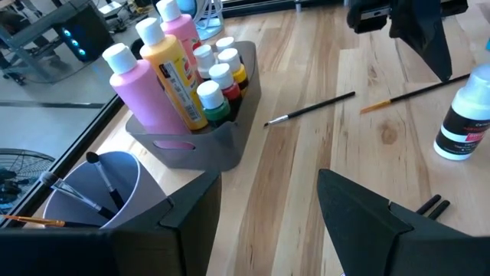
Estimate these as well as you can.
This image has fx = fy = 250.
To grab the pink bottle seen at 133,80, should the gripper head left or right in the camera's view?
Left

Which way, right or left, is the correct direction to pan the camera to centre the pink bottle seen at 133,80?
Left

